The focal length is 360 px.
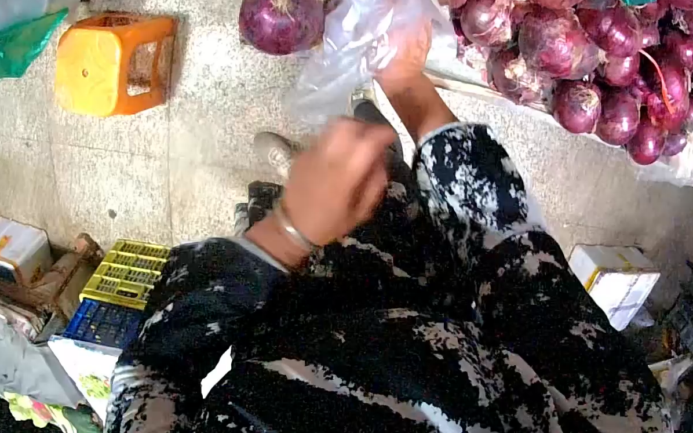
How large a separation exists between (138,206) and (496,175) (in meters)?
1.372

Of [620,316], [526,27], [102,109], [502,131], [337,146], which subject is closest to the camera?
[337,146]

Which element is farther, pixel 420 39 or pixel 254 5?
pixel 420 39

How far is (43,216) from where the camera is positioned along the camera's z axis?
4.196ft

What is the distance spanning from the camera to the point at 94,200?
1.245 meters

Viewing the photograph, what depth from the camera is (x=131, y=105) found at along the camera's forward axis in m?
0.878

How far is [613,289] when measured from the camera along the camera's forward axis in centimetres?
135.1

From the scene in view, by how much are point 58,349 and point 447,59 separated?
1.306 m

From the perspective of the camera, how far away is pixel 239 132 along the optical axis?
1.141 metres

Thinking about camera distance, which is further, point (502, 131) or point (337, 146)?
point (502, 131)

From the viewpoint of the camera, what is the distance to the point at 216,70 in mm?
1033

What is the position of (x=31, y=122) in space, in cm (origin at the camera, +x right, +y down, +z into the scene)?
(-134.2, -37.9, 102.6)

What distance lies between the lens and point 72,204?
1245 mm

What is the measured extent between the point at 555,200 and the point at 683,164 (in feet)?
2.778

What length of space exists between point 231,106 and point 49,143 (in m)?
0.869

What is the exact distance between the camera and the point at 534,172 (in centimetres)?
130.9

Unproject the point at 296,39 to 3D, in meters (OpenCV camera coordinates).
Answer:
(-0.055, -0.194, 0.356)

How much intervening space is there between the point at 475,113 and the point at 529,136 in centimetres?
25.9

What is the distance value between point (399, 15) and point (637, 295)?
1.954m

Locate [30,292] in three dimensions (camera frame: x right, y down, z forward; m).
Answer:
(-1.274, 0.326, 0.988)

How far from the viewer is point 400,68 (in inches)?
14.24

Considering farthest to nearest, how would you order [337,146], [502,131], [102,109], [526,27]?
[502,131], [102,109], [526,27], [337,146]
